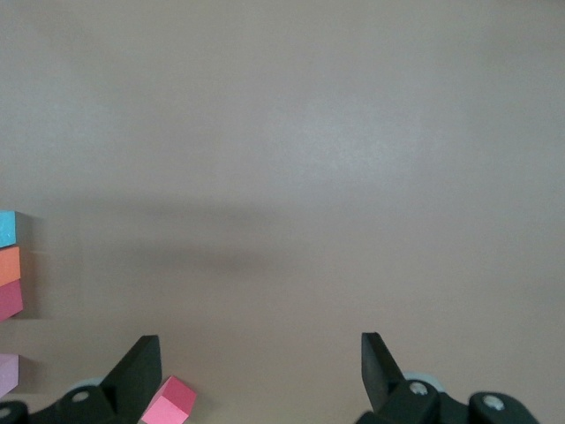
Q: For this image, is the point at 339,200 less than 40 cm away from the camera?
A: no
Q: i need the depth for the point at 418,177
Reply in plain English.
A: The distance from the camera to the point at 418,177 comes out to 59.5 cm.
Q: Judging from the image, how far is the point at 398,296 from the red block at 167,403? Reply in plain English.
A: distance from the point at 398,296 to the red block at 167,403 is roughly 44.7 cm
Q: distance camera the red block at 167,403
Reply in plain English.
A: Relative to the camera, the red block at 167,403 sits at a depth of 58.3 cm.
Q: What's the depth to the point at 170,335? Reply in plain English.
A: From the viewpoint of this photo, the point at 170,335 is 62.9 cm away.
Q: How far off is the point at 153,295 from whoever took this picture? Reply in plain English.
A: Looking through the camera, the point at 153,295 is about 61.9 cm away.
